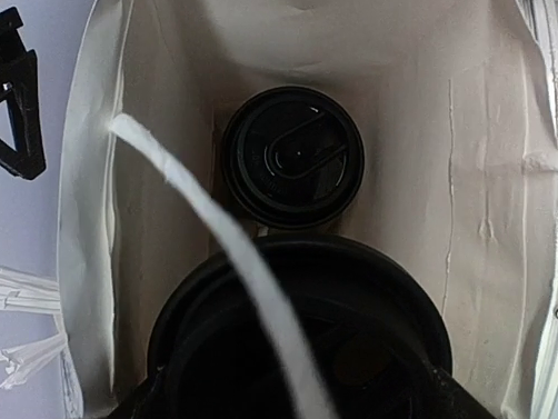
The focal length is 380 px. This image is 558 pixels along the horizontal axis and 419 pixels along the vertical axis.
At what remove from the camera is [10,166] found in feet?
0.626

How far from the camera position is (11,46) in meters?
0.169

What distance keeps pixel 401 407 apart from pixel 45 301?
446mm

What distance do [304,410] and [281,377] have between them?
0.037 feet

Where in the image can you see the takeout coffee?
(292, 156)

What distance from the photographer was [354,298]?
0.263ft

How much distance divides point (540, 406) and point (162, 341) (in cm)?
30.9

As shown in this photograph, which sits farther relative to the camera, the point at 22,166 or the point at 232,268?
the point at 22,166

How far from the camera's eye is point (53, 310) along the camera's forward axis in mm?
397

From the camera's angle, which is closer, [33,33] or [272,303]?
[272,303]

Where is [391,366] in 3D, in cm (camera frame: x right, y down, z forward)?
(2.6, 3.7, 8.0)

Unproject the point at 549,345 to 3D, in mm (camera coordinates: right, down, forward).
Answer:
(213, 110, 231)

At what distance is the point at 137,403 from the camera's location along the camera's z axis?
0.076 metres

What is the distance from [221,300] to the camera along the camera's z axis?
0.270ft

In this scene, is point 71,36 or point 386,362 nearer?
point 386,362

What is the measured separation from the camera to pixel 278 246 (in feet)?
0.290

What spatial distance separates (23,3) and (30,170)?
612 millimetres

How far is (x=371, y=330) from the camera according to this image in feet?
0.247
